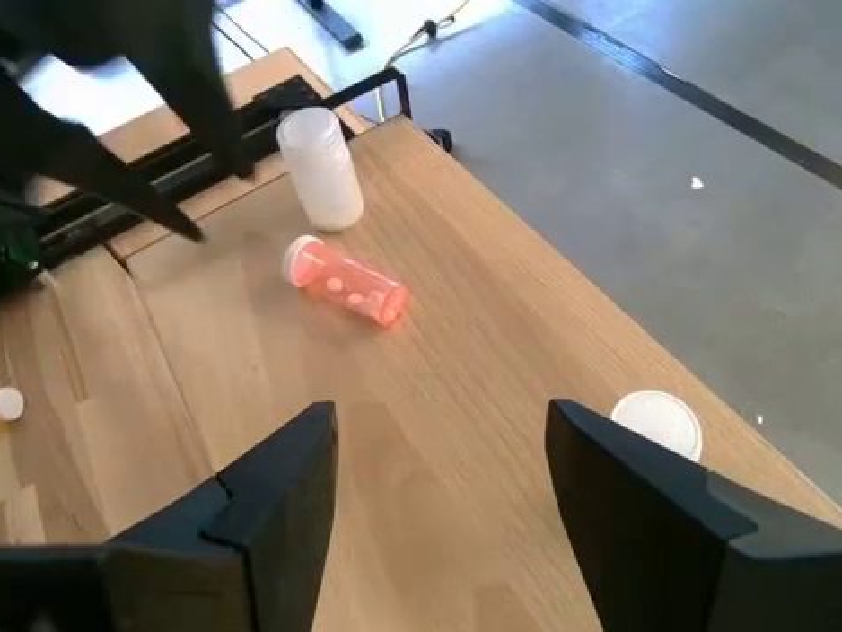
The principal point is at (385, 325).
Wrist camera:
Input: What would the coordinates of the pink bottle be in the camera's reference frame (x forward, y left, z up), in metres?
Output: (0.314, 0.042, 0.030)
